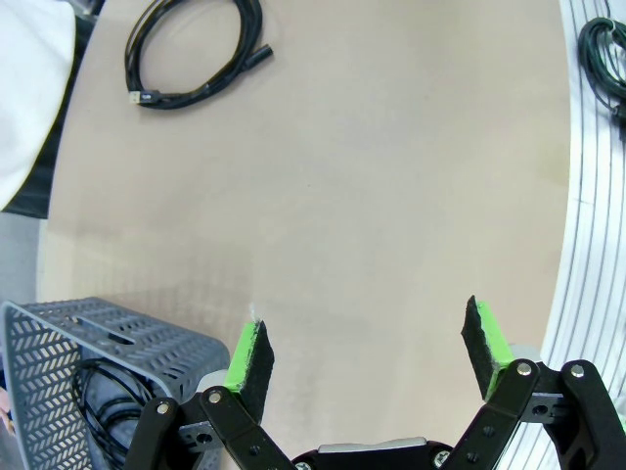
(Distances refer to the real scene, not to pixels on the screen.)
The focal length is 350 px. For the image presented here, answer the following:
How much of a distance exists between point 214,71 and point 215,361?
291mm

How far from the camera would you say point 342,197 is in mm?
318

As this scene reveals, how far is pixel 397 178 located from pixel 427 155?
36 millimetres

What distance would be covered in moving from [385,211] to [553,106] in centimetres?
21.1

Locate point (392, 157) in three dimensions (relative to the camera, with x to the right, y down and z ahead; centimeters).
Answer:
(7.1, -7.5, 31.1)

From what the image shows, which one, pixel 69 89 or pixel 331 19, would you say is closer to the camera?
pixel 331 19

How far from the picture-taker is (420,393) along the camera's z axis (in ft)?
1.01

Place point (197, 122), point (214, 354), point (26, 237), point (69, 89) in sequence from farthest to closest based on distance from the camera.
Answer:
point (26, 237) > point (69, 89) > point (197, 122) > point (214, 354)

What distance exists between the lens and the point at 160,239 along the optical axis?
1.140 ft

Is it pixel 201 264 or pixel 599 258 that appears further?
pixel 599 258

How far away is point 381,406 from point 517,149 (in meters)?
0.28

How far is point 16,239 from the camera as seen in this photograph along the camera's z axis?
1.54 m

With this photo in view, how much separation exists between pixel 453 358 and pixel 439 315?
4.5 cm

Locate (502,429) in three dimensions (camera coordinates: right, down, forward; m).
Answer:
(0.043, 0.044, 0.066)

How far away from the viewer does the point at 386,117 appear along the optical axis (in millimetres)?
311

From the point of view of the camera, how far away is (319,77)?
31.9 cm

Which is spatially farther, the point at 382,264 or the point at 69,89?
the point at 69,89

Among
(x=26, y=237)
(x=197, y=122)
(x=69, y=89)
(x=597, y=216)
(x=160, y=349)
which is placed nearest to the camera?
(x=160, y=349)

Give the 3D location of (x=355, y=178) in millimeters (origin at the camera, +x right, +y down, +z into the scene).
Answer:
(37, -56, 316)

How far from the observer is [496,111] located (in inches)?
11.58

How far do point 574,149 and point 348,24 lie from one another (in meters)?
0.36

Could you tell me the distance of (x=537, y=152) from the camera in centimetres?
28.9

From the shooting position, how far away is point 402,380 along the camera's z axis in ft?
1.02
